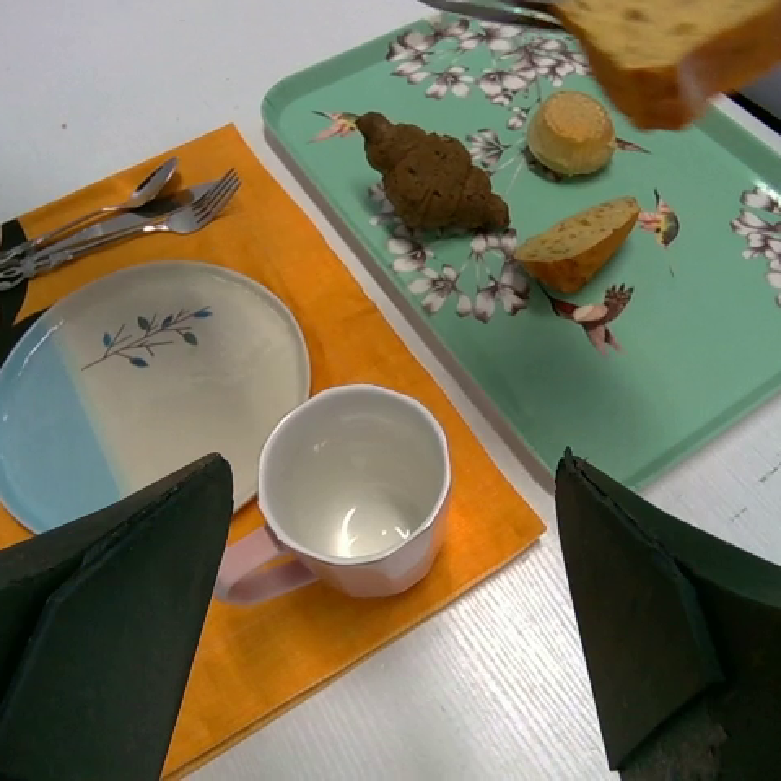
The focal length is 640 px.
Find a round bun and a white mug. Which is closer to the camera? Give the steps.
Round bun: pixel (570, 129), depth ≈ 47.2 cm
White mug: pixel (352, 475), depth ≈ 34.5 cm
Compare the depths: 34.5 < 47.2
Closer to the camera: white mug
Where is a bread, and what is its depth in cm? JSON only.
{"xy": [576, 248], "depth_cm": 41.3}
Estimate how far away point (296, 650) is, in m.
0.341
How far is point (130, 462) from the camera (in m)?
0.394
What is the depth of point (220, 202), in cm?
50.0
